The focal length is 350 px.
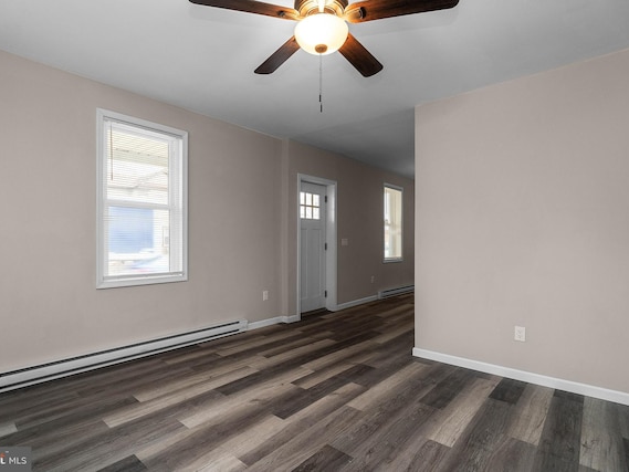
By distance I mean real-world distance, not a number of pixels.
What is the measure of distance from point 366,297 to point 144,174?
4.32 metres

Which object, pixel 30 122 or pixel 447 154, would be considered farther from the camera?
pixel 447 154

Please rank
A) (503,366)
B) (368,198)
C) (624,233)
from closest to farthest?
(624,233) → (503,366) → (368,198)

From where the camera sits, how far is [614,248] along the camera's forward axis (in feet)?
8.56

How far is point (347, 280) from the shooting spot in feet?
19.6

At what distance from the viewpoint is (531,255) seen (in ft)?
9.68

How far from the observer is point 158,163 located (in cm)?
362

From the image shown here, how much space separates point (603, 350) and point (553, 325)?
334 mm

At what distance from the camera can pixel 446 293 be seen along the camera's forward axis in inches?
134

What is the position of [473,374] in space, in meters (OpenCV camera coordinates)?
(1.39, 1.21, 3.09)

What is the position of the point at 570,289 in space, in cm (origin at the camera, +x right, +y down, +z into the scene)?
(200, 41, 277)

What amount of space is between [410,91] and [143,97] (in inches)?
102

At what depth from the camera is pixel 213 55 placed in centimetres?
268

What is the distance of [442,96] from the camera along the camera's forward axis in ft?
11.1

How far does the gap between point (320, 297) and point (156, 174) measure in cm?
319

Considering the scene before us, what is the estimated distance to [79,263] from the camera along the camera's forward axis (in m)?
2.98

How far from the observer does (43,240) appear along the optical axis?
2.79 meters

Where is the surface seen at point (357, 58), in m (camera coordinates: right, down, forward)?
(0.24, -1.00, 1.98)

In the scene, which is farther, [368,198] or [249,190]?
[368,198]

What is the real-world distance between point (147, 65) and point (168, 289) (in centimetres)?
210

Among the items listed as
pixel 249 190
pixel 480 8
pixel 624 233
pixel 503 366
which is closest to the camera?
pixel 480 8

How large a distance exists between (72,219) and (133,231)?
0.55 metres

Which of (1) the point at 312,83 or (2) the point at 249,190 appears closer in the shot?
(1) the point at 312,83
